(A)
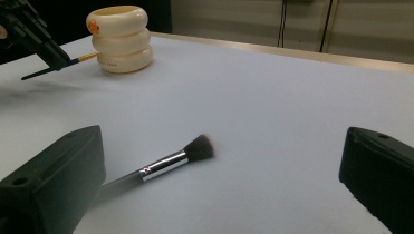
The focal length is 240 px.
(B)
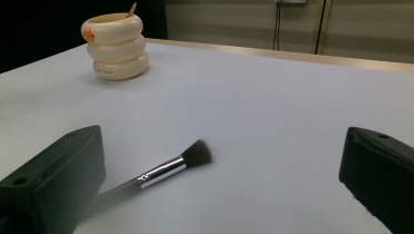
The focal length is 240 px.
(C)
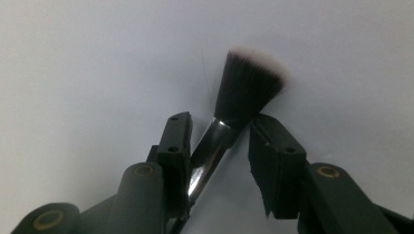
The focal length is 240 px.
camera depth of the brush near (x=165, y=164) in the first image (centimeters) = 22.5
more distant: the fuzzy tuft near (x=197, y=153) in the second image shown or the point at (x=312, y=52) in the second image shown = point at (x=312, y=52) in the second image shown
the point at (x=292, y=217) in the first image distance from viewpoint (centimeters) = 18.5
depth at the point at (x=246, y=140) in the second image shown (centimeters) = 26.4
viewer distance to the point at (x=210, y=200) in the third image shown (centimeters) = 11.6
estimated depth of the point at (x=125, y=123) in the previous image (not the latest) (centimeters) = 31.0
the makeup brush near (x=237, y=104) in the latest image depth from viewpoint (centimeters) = 8.3
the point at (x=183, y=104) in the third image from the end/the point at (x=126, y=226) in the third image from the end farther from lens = point at (x=183, y=104) in the third image from the end
